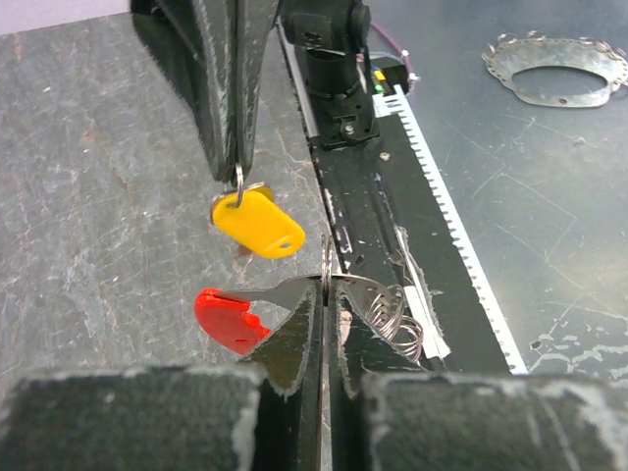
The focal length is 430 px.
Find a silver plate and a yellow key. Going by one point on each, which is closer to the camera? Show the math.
Silver plate: pixel (586, 54), depth: about 54.4 cm
Yellow key: pixel (253, 223), depth: about 15.0 cm
Comparison: 15.0 < 54.4
Answer: yellow key
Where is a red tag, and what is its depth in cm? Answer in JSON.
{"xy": [231, 324], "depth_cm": 17.2}
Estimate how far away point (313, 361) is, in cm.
8.5
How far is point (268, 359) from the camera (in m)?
0.084
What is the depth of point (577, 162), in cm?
46.4
